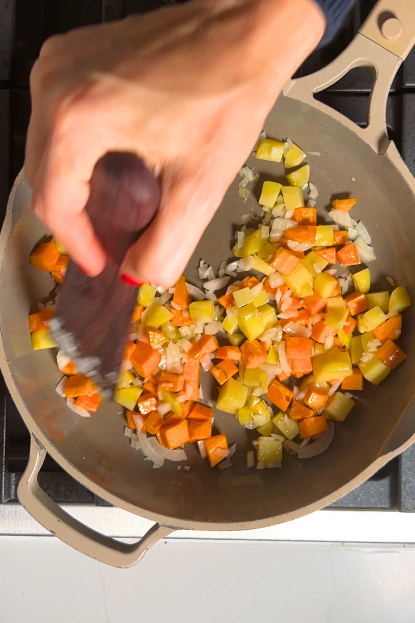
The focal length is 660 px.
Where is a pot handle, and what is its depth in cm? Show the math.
Location: (76, 527)
Endpoints: (20, 481), (138, 560)
Span in the image = sqrt((138 - 20)^2 + (560 - 481)^2) = 142 px
Physical span: about 8.5 cm
Depth = focal length * physical span / span in the image = 660 * 8.5 / 142 = 39.5 cm
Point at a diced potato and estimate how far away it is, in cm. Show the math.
Location: (331, 366)
Endpoints: (313, 371), (349, 360)
Span in the image = sqrt((349 - 313)^2 + (371 - 360)^2) = 38 px
Physical span: about 2.6 cm
Depth = focal length * physical span / span in the image = 660 * 2.6 / 38 = 45.2 cm
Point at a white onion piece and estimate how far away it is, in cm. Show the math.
Location: (318, 444)
Endpoints: (299, 458), (333, 429)
Span in the image = sqrt((333 - 299)^2 + (458 - 429)^2) = 45 px
Physical span: about 3.1 cm
Depth = focal length * physical span / span in the image = 660 * 3.1 / 45 = 45.5 cm
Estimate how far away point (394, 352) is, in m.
0.447
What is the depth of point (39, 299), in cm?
46.9
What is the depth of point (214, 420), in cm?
47.4
